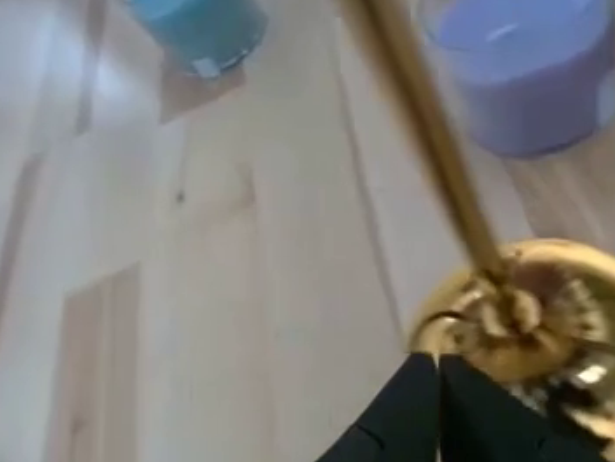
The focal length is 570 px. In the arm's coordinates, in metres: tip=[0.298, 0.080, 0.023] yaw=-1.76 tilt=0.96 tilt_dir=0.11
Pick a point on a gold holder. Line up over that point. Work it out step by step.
Gold holder: pixel (551, 314)
Spot straight below the gripper: (485, 426)
Gap right in the image ≈ 0.021 m
Gap up in the image ≈ 0.019 m
Image right, in the arm's axes = (cos(yaw), sin(yaw)) = (cos(-1.76), sin(-1.76)) = (-0.188, -0.982)
Image up, in the arm's axes = (-sin(yaw), cos(yaw)) = (0.982, -0.188)
Move = gap right × image right + gap up × image up = 0.021 × (-0.188, -0.982) + 0.019 × (0.982, -0.188) = (0.015, -0.024) m
Target = tip + move = (0.298, 0.080) + (0.015, -0.024) = (0.313, 0.056) m
Length of the move = √(0.015² + (-0.024)²) = 0.028 m
Lined up before moving (within 0.02 m)? 0.028 ≥ 0.02, so no
